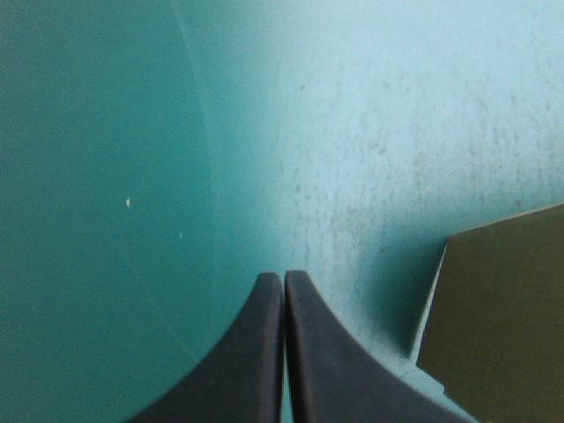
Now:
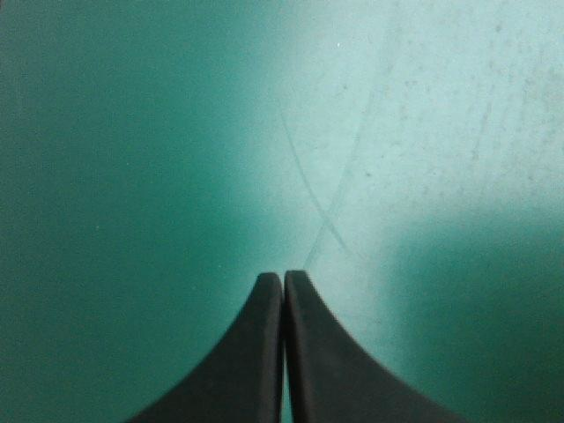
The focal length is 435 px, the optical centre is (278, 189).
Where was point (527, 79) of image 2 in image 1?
[333, 214]
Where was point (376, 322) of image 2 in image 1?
out of view
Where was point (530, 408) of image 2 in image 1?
out of view
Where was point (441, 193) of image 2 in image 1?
hidden
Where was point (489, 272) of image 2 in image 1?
hidden
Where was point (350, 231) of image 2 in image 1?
hidden
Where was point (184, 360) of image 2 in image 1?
out of view
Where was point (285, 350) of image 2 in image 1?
on the gripper
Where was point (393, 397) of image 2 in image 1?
on the gripper
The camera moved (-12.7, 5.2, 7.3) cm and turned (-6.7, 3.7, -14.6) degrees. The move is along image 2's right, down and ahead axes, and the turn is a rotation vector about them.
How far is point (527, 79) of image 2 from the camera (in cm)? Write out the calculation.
In image 1: (333, 214)
Lens distortion: small
Without the rotation = (333, 214) rotated by (6.7, -3.7, 14.6) degrees = (303, 173)
Shift in x = 303 - 527 = -224 px
Pixels from centre = 303 - 278 = 25 px
Depth = (focal length · move right - pixels from centre · move ahead) / shift = (435 · (-12.7) - 25 · 7.3) / (-224) = (-5524.5 - 182.5) / (-224) = -5707 / (-224) = 25.5 cm
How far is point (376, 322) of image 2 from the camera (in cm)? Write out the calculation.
In image 1: out of view, so can't triangulate
Estimated depth ≈ 25.1 cm
